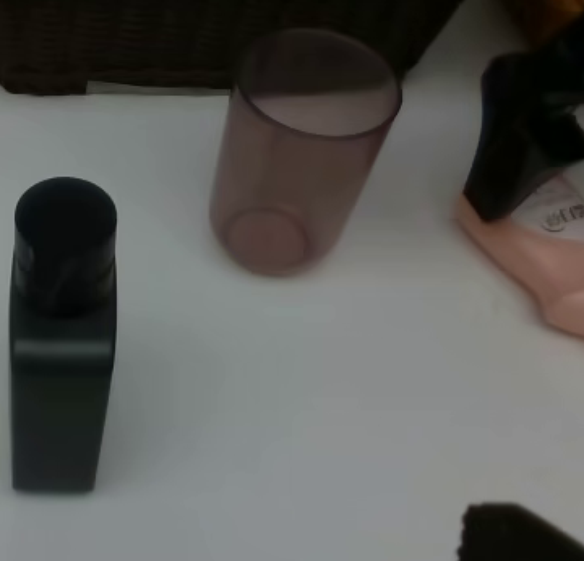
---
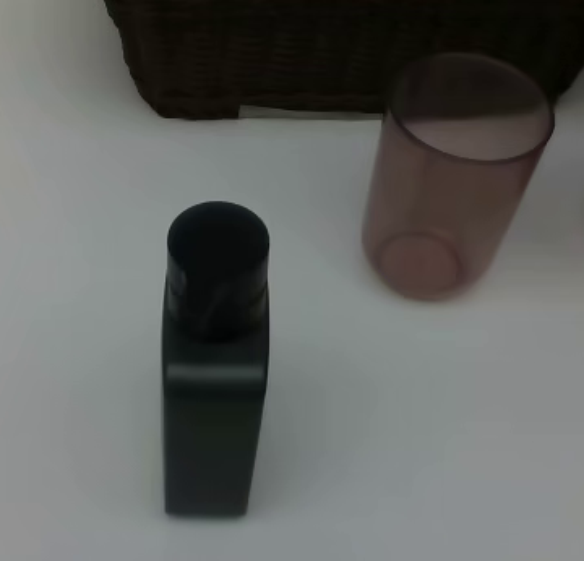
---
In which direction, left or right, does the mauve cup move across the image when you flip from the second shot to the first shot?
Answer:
left
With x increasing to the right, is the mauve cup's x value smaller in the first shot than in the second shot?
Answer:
yes
